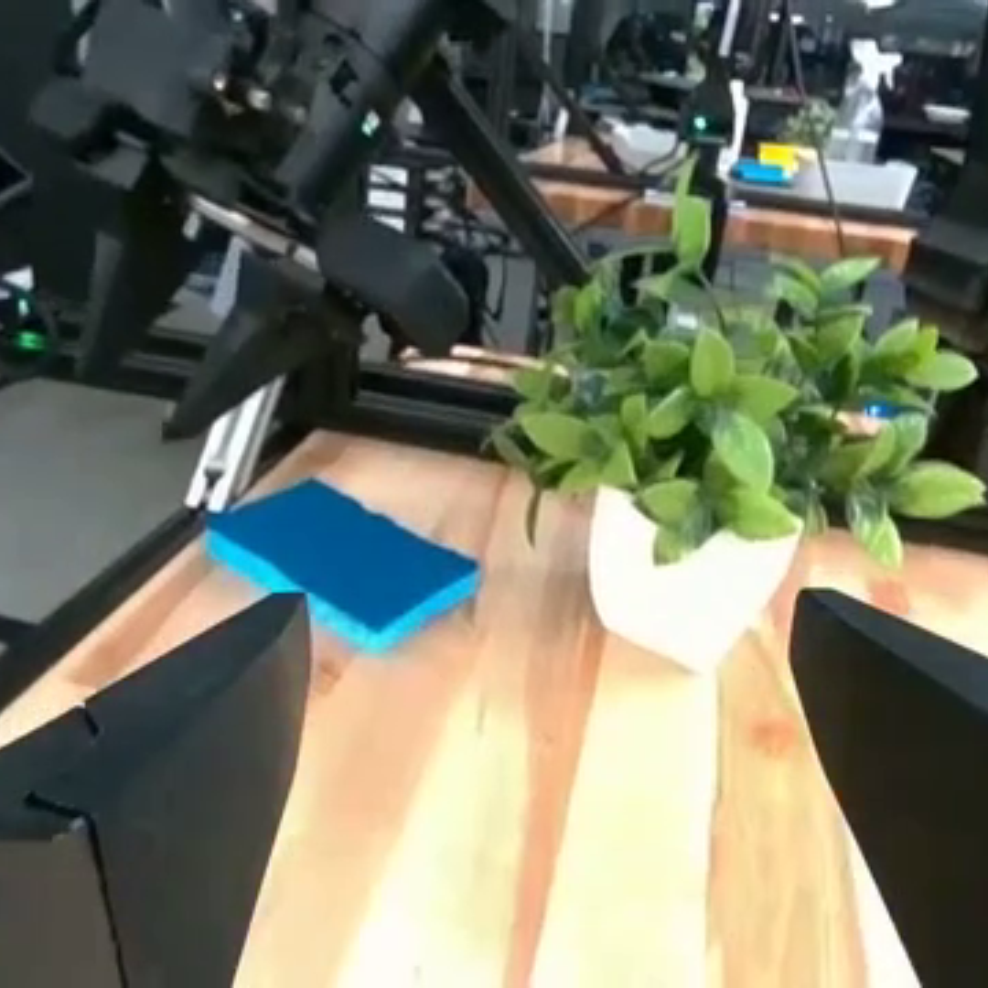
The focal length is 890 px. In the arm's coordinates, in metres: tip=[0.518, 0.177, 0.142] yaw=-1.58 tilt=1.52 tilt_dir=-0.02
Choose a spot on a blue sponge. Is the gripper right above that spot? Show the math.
Blue sponge: pixel (300, 539)
Where the gripper would land: below the picture
Offset right in the picture ≈ -0.083 m
Offset up in the picture ≈ 0.249 m
Picture right, in the arm's axes = (cos(yaw), sin(yaw)) = (cos(-1.58), sin(-1.58)) = (-0.009, -1.000)
Picture up, in the arm's axes = (-sin(yaw), cos(yaw)) = (1.000, -0.009)
Move = offset right * picture right + offset up * picture up = -0.083 * (-0.009, -1.000) + 0.249 * (1.000, -0.009) = (0.250, 0.081) m
New position = tip + move = (0.518, 0.177) + (0.250, 0.081) = (0.768, 0.258) m
Distance to move = sqrt(0.250^2 + 0.081^2) = 0.263 m
Lined up (within 0.02 m)? 0.263 >= 0.02, so no
